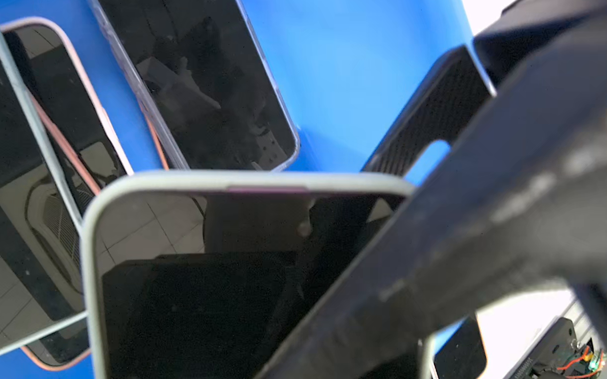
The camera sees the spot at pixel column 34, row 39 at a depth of 14 centimetres.
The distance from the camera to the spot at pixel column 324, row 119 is 23 centimetres.
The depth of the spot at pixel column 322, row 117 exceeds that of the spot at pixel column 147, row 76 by 6 centimetres.
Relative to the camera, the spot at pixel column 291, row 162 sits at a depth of 22 centimetres.
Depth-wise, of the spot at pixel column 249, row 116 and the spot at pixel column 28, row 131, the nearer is the spot at pixel column 28, row 131.
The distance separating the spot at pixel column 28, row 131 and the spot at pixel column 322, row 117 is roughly 17 centimetres.
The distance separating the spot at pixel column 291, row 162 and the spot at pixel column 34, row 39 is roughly 15 centimetres.
